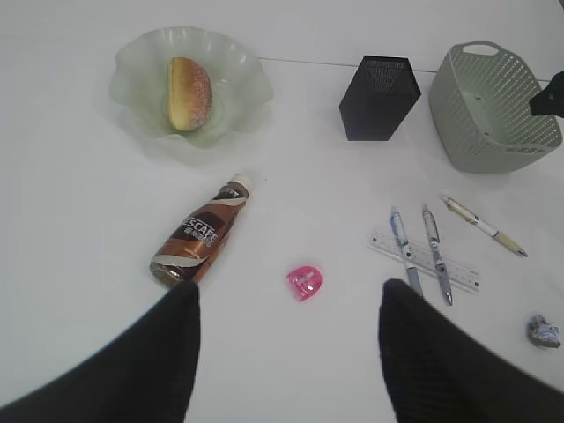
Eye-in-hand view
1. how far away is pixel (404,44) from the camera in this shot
82.6 cm.
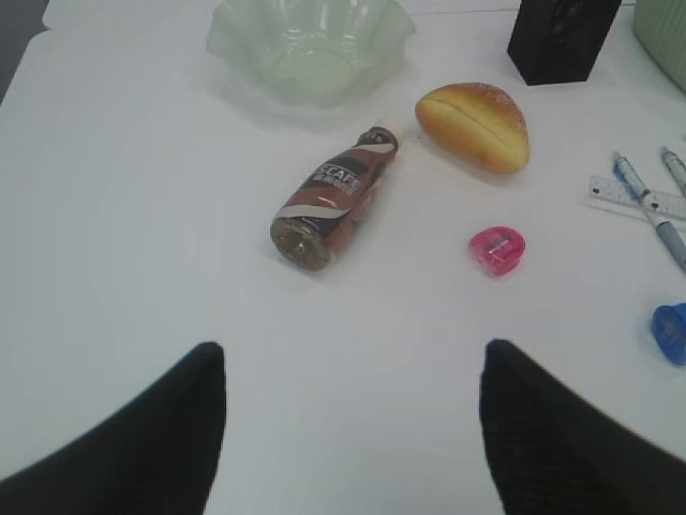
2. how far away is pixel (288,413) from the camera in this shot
35.4 cm.
